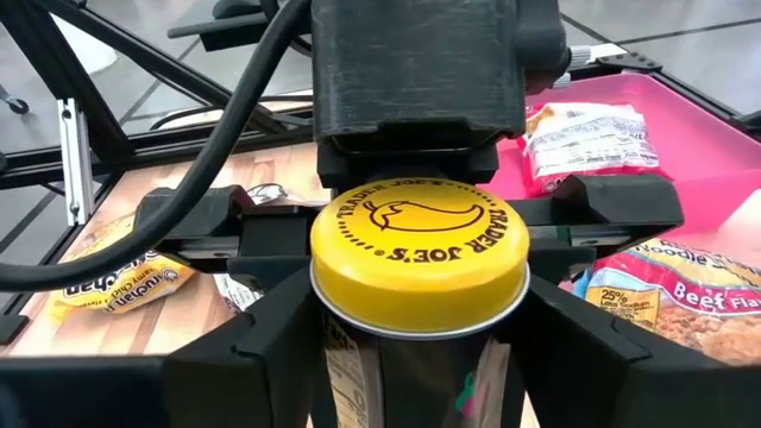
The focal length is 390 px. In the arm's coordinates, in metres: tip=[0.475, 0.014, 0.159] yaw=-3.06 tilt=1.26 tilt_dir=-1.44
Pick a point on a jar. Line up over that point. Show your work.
Jar: pixel (419, 255)
Where the gripper would land: (418, 281)
Gap right in the image ≈ 0.001 m
Gap up in the image ≈ -0.021 m (measured parallel to the ground, though from here the point appears above the landing spot)
Image right, in the arm's axes = (cos(yaw), sin(yaw)) = (cos(-3.06), sin(-3.06)) = (-0.997, -0.082)
Image up, in the arm's axes = (-sin(yaw), cos(yaw)) = (0.082, -0.997)
Move = gap right * image right + gap up * image up = 0.001 * (-0.997, -0.082) + (-0.021) * (0.082, -0.997) = (-0.003, 0.021) m
New position = tip + move = (0.475, 0.014) + (-0.003, 0.021) = (0.472, 0.035) m
Distance to move = sqrt((-0.003)^2 + 0.021^2) = 0.021 m
Already lined up (within 0.02 m)? 0.021 >= 0.02, so no
